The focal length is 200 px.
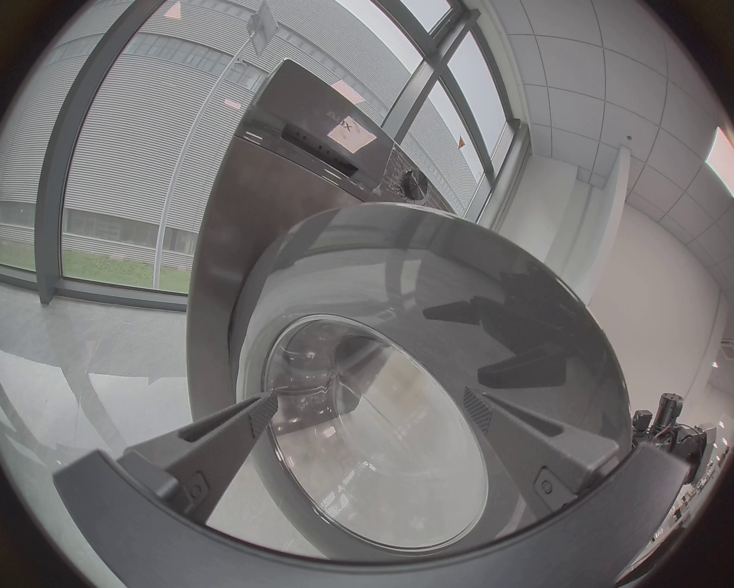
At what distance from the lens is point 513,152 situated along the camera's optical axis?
1.625 metres

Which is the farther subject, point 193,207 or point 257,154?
point 193,207

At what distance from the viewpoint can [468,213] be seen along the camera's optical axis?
2.005 m

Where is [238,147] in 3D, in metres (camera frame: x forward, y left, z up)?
(0.169, 0.147, 0.166)

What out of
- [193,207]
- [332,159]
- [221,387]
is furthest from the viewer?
[193,207]

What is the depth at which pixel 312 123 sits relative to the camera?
19.4 centimetres

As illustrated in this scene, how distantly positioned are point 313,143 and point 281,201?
8.8 centimetres

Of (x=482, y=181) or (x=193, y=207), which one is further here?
(x=482, y=181)

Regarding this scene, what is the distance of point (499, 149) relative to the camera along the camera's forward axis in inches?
65.64

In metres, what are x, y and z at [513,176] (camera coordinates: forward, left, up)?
(1.740, -1.674, 1.334)

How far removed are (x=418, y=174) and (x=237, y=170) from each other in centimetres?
30.3

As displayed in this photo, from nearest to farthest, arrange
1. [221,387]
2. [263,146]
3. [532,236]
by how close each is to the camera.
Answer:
[263,146]
[221,387]
[532,236]

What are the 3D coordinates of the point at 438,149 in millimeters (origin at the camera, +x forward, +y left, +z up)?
(1241, -532, 1084)

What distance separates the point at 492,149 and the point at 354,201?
7.949ft

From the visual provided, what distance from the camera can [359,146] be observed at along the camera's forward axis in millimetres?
248

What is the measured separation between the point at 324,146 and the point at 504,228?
2.639 metres

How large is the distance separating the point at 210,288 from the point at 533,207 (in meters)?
2.895

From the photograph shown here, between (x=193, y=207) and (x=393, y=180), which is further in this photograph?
(x=193, y=207)

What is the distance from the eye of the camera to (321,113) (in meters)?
0.194

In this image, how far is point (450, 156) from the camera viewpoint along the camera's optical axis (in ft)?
4.514

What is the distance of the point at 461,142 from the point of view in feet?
4.567

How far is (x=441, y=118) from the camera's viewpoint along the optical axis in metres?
1.103

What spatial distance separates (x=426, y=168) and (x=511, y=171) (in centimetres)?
133.7
